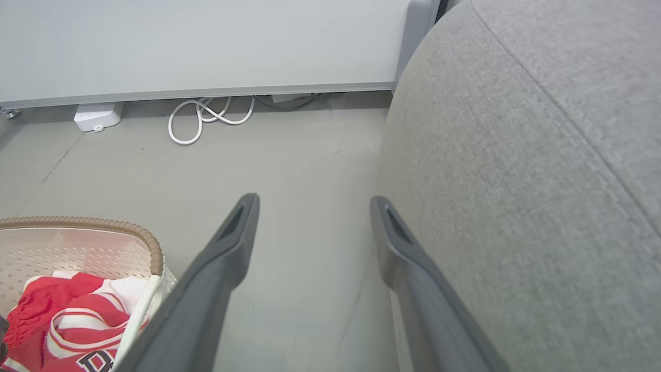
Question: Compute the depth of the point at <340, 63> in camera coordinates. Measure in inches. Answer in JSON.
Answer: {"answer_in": 22.2}

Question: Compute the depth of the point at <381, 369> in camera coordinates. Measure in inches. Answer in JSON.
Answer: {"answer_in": 13.4}

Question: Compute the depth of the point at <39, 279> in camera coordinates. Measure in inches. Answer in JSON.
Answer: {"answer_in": 12.8}

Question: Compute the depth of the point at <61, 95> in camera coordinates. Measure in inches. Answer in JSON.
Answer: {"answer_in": 22.7}

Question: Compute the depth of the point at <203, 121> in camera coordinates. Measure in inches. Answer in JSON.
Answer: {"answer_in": 25.3}

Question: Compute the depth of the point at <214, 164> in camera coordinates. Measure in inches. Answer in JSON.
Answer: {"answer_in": 22.0}

